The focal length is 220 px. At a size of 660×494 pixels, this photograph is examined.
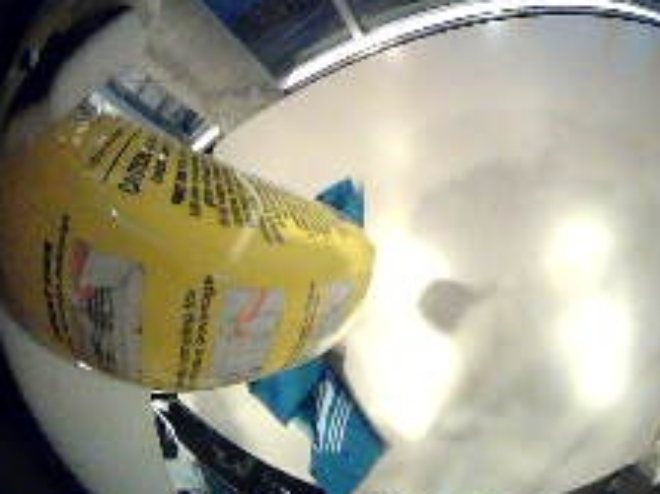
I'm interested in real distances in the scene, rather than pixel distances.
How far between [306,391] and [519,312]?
0.917ft

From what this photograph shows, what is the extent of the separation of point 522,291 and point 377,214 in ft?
0.763

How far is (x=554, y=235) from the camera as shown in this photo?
0.182 m

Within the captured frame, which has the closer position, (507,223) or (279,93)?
(507,223)

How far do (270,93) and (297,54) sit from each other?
0.826 metres

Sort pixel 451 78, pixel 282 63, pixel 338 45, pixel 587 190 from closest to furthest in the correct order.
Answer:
1. pixel 587 190
2. pixel 451 78
3. pixel 338 45
4. pixel 282 63

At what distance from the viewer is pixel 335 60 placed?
1376mm

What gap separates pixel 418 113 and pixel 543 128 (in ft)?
0.737

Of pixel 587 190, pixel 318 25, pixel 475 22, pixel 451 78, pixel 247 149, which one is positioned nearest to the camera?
pixel 587 190

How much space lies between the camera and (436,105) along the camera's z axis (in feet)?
1.078

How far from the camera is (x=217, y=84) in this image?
1194 mm

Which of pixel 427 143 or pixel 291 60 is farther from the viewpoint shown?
pixel 291 60

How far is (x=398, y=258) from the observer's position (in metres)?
0.303

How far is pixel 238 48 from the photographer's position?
1167mm

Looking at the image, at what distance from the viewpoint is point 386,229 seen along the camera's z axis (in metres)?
0.325

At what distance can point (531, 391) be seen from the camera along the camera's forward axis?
161mm

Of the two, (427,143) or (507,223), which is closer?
(507,223)

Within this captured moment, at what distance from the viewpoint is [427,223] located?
28.9cm

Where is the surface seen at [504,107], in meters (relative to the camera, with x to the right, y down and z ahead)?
(0.281, -0.230, 0.249)

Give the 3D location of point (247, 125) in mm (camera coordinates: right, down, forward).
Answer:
(-325, -428, 745)

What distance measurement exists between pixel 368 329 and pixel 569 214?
0.314 m

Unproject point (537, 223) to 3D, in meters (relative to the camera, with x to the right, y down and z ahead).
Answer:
(0.254, -0.022, 0.199)

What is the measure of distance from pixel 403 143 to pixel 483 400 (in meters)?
0.404
